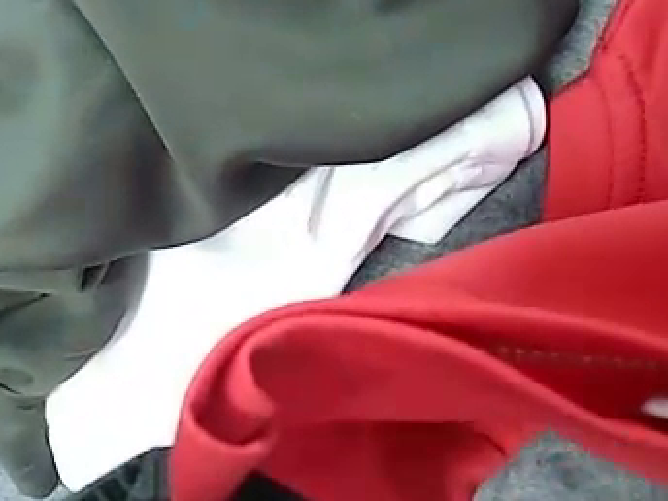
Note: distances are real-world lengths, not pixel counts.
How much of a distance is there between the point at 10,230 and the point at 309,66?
81 millimetres

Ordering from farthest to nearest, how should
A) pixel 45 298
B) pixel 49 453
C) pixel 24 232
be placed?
1. pixel 49 453
2. pixel 45 298
3. pixel 24 232

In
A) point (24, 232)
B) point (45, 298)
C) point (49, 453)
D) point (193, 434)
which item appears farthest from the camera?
point (49, 453)

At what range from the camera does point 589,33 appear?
25.9cm

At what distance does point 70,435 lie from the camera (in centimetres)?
23.9

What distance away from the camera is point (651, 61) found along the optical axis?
0.773 ft

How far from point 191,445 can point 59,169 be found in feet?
0.350

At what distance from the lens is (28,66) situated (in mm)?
200

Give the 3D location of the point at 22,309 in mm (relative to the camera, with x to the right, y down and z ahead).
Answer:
(-83, 15, 225)

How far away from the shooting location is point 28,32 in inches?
7.81

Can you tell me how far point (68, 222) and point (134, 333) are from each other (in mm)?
46

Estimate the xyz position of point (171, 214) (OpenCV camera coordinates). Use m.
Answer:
(-0.040, -0.009, 0.214)

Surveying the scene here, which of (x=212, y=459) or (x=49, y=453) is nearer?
(x=212, y=459)

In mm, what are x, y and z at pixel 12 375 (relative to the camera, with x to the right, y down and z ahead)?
(-87, 34, 230)

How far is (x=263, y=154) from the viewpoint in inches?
7.99

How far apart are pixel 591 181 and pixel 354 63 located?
78 millimetres

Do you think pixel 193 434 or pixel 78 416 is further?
pixel 78 416

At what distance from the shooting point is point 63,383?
235mm

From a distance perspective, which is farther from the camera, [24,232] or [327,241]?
[327,241]

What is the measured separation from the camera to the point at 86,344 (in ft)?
0.749

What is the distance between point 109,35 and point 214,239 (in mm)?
59

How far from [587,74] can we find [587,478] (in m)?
0.110

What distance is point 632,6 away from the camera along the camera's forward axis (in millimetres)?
235
